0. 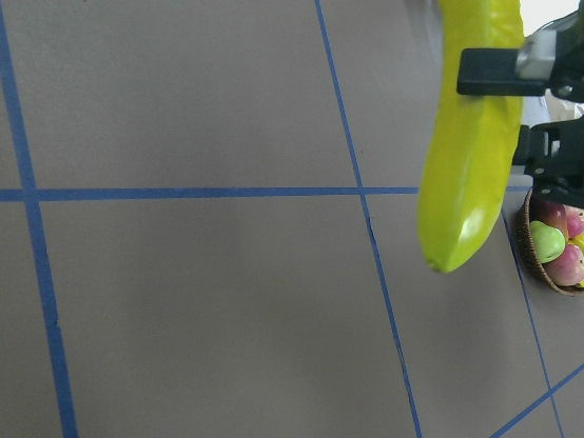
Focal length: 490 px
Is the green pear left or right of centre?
Right.
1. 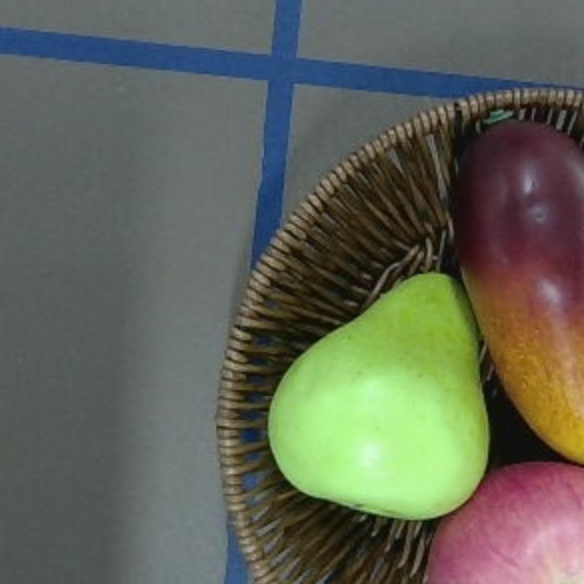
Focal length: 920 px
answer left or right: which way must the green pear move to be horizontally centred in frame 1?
Left.
